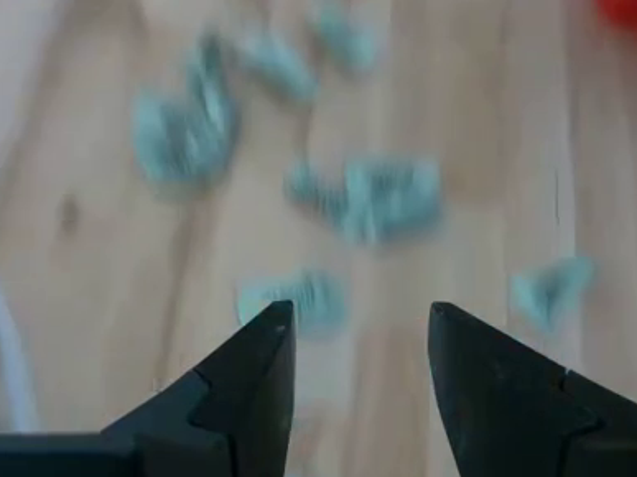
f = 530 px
<question>In this image, is the point at (614,134) over 21 cm away from the camera? Yes or no?</question>
<answer>yes</answer>
<question>Work out how far the point at (507,147) is from the camera's viewpoint. No need to be exact. Tell me briefly.</question>
<answer>I'd estimate 36 cm.</answer>
<question>How far from the camera would you say the point at (458,384) is? No need to be exact. Tell me briefly.</question>
<answer>9 cm from the camera.</answer>
<question>So how far away from us is the point at (86,293) in this picture? No need to be exact. Tell me briefly.</question>
<answer>The camera is 28 cm from the point at (86,293).</answer>
<question>Let me know whether the point at (193,469) is farther from the camera than 10 cm. Yes or no?</question>
<answer>no</answer>
